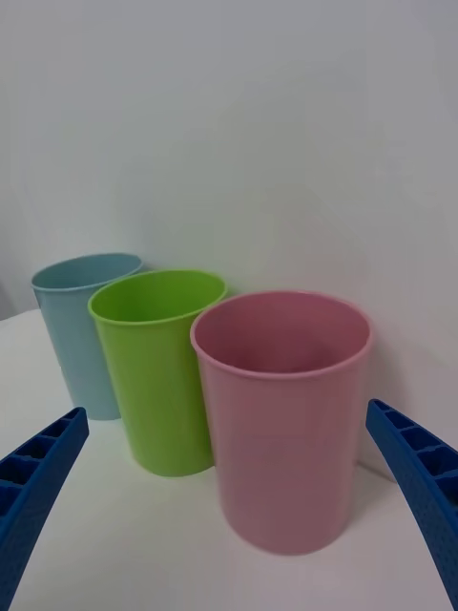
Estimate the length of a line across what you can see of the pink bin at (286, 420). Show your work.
Real size: about 26.7 cm
Opposite edges: (273, 291), (320, 548)
Size in pixels = sqrt((320 - 273)^2 + (548 - 291)^2) = 261 px
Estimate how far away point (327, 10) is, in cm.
31.3
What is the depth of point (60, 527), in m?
0.42
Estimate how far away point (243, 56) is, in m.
0.38
